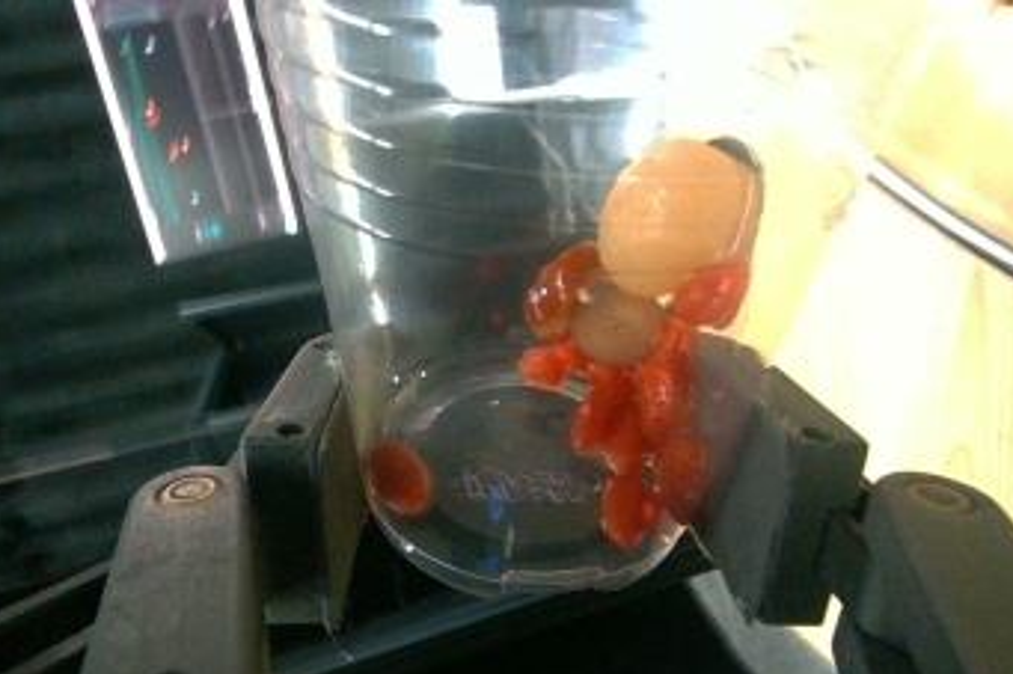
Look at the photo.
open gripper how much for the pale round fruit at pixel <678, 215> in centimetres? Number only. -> 1.6
